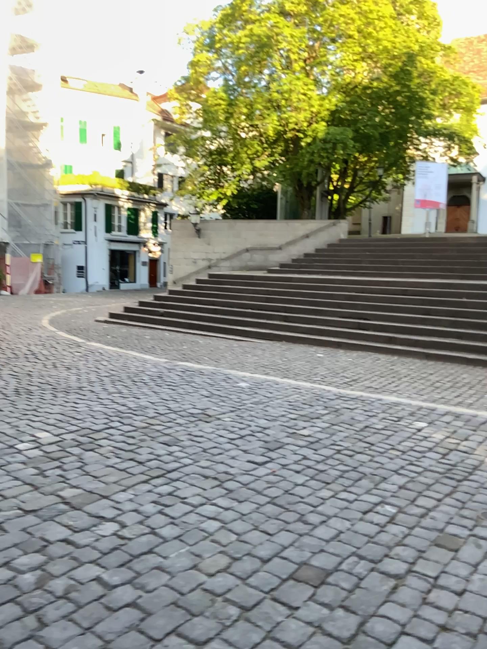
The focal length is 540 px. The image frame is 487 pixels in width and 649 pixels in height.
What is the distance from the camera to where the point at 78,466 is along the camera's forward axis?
3535 millimetres

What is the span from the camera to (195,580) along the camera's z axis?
7.32ft

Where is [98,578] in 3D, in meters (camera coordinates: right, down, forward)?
(-0.59, 1.07, 2.21)

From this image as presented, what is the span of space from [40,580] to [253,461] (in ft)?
5.97

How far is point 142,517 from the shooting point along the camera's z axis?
281 centimetres

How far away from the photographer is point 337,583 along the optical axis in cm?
225

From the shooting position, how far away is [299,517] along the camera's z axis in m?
2.88

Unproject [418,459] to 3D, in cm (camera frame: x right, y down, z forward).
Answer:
(130, 104, 397)

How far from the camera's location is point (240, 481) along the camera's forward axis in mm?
3355

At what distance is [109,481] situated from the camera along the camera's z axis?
3279 millimetres

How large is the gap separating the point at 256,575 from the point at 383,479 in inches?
58.9

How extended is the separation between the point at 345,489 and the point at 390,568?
922 millimetres

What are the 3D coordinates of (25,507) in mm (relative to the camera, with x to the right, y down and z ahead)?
(-1162, 1015, 2887)

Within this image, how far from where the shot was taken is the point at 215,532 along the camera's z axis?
2.66 m

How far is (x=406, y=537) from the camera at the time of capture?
2.69 meters
